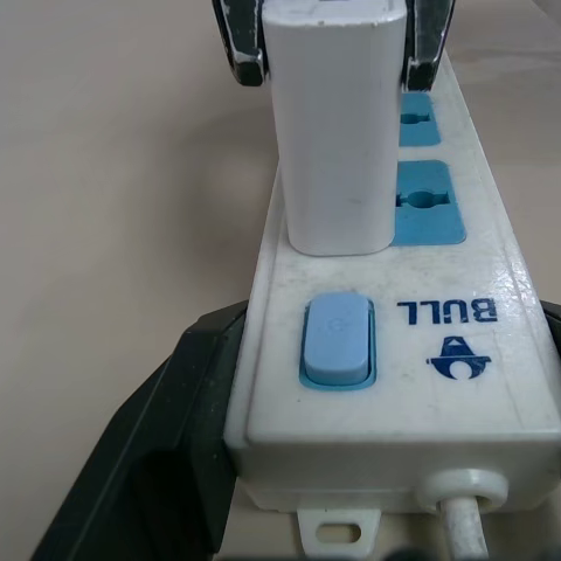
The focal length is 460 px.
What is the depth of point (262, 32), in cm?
7.1
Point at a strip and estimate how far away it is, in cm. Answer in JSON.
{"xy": [402, 385], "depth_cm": 7.6}
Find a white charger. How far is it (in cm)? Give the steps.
Pixel: (337, 130)
Endpoints: (276, 127), (399, 127)
Span in pixels = 399 − 276 = 123 px
Real span ≈ 2.2 cm
Distance from the camera = focal length × real span / span in pixels = 460 × 2.2 / 123 = 8.2 cm
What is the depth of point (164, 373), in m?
0.07
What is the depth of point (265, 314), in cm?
8.8
